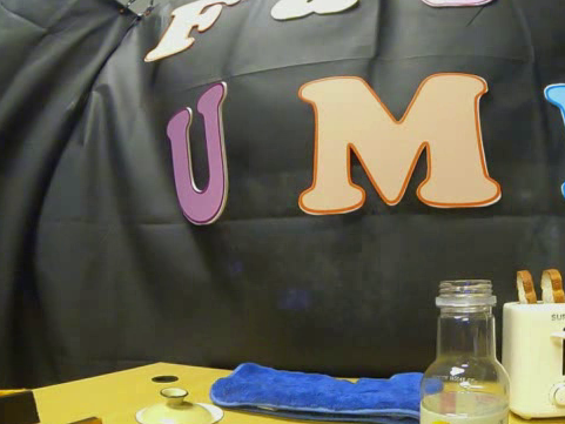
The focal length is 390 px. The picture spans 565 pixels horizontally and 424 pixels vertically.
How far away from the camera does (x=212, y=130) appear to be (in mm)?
981

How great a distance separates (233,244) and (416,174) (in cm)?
45.4

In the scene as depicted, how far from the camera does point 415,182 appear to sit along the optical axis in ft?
2.463

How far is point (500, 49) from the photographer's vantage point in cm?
75.9

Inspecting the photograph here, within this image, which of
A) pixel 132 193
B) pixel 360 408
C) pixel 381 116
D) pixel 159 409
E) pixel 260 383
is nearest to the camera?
pixel 159 409

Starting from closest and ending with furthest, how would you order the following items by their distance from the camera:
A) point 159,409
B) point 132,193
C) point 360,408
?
point 159,409 < point 360,408 < point 132,193

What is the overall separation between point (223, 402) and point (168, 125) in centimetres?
88.4

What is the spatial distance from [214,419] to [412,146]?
2.270 feet

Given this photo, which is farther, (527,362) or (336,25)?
(336,25)

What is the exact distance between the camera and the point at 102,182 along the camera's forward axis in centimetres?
118.8

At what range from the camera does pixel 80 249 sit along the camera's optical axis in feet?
3.853

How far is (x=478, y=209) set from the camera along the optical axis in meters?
0.689

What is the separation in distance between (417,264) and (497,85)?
528 millimetres

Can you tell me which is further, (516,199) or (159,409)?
(516,199)

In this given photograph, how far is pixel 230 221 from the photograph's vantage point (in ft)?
2.954

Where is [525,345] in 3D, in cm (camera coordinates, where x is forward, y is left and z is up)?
(40.4, -33.4, -20.6)

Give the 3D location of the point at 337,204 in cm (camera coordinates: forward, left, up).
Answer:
(79.7, -11.7, 1.7)

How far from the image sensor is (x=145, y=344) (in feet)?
3.154

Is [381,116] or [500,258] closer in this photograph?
[500,258]

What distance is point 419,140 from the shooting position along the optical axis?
0.764m

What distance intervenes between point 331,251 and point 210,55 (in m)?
0.825

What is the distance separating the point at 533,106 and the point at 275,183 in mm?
633

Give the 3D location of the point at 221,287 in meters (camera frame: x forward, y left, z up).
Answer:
(0.880, 0.152, -0.196)
